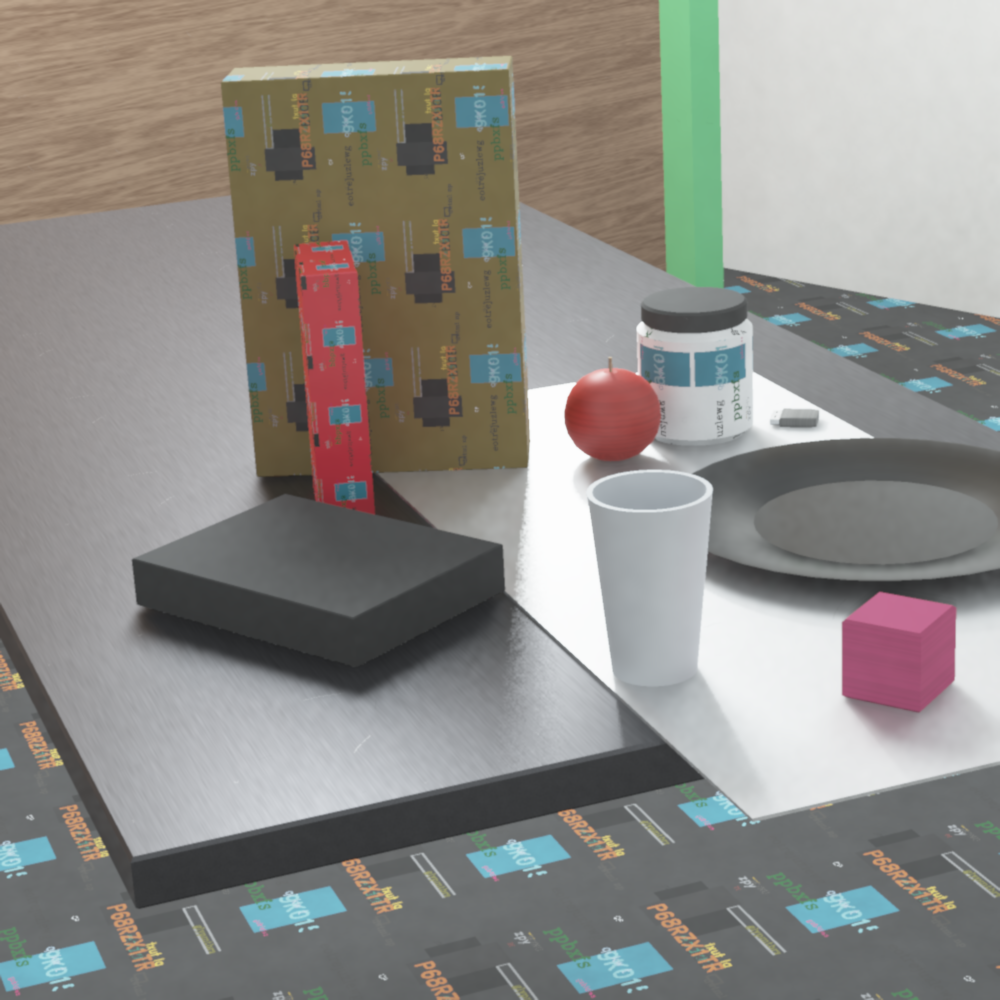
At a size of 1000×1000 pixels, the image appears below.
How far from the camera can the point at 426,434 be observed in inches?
61.98

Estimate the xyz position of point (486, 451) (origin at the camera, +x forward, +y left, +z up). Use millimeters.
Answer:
(1576, 9, 33)

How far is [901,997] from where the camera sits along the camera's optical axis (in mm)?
2481

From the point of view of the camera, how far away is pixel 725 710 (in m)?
1.195

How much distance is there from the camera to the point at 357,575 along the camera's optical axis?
1321mm

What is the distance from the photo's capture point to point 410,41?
4738mm

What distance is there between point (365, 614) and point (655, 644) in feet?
0.542

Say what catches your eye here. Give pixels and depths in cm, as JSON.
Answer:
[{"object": "cup", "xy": [651, 571], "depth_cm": 119.9}, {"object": "jar", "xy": [698, 363], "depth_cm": 158.1}]

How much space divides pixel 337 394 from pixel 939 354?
11.405 feet

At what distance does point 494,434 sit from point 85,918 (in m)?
1.371

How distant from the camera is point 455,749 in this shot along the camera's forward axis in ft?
3.846

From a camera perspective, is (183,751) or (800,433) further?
(800,433)

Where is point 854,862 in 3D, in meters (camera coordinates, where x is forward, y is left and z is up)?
(2.766, -0.427, -0.436)

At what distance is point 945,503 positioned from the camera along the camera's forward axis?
1460 mm

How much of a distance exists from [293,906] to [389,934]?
0.458ft

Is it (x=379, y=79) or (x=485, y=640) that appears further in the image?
(x=379, y=79)

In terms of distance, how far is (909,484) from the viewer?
4.911 feet

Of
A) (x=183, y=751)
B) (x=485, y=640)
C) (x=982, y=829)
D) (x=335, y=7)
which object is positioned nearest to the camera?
(x=183, y=751)
